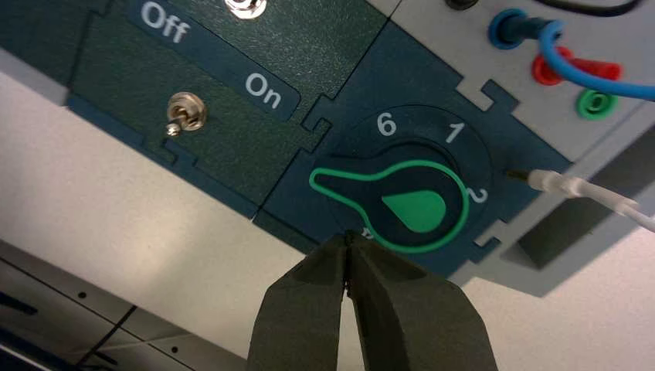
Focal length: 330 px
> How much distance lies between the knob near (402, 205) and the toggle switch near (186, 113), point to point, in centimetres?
9.7
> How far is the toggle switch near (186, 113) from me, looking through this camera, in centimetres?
13.8
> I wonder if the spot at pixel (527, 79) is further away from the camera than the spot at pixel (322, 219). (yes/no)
No
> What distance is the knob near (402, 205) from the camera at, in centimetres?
12.9
